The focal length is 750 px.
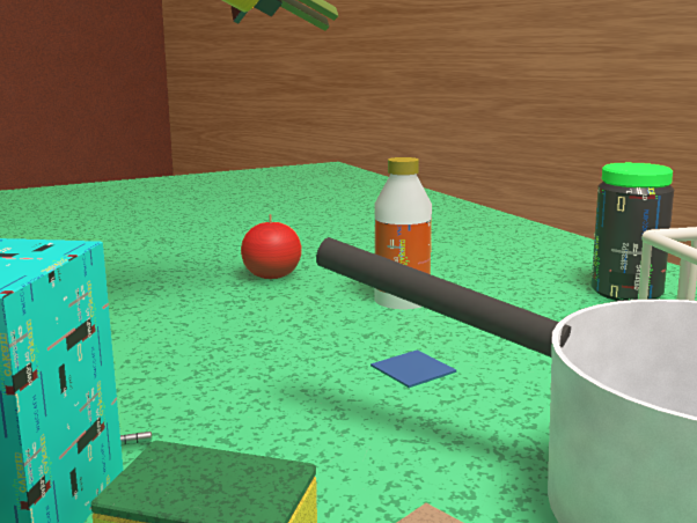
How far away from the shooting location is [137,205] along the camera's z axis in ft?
4.042

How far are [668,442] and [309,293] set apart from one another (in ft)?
1.609

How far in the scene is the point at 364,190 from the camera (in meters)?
1.338

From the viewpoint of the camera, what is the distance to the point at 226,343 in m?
0.665

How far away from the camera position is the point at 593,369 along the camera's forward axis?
0.479 meters

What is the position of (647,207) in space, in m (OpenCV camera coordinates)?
(0.288, -0.052, 0.723)

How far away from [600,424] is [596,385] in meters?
0.019

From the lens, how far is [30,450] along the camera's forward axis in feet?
1.188

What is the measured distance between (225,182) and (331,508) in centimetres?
106.4

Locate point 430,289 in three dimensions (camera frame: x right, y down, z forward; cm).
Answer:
(5.1, 1.8, 47.5)

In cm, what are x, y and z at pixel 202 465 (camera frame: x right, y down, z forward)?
(-7.7, 10.8, 40.0)

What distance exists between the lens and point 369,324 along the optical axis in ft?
2.316

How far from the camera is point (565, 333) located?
44.0 cm

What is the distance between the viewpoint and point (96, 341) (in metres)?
0.424

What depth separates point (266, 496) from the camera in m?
0.372
